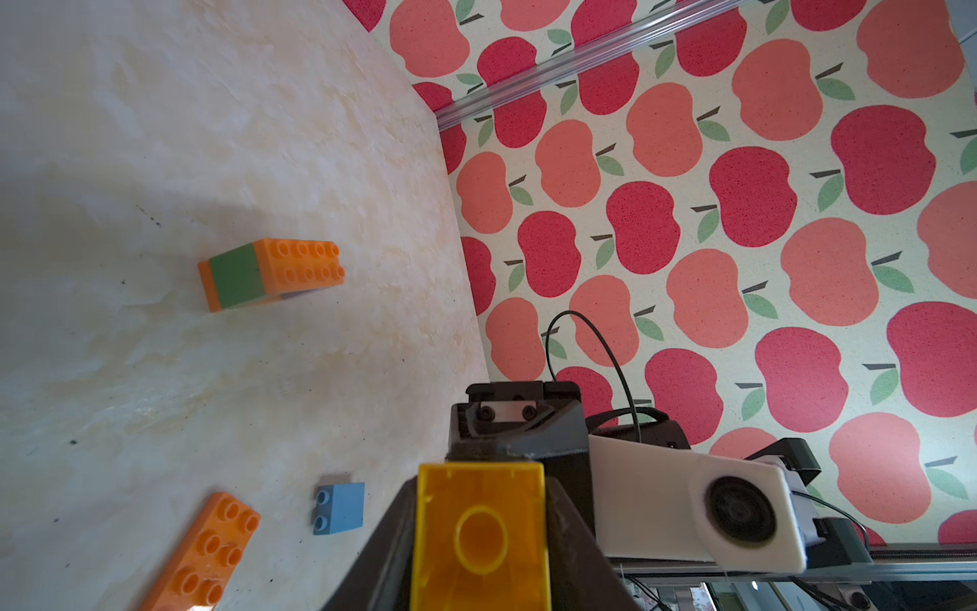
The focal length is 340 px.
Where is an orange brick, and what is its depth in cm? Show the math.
Pixel: (195, 578)
Edges: (178, 548), (228, 579)
Span in pixels = √((228 - 178)² + (579 - 548)²) = 59 px
Physical span ≈ 3.3 cm
Depth = focal length × physical span / span in pixels = 340 × 3.3 / 59 = 19.0 cm
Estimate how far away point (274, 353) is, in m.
0.263
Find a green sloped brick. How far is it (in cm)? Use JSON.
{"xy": [235, 270], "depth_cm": 21.5}
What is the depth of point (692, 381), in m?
0.700
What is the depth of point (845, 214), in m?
0.625
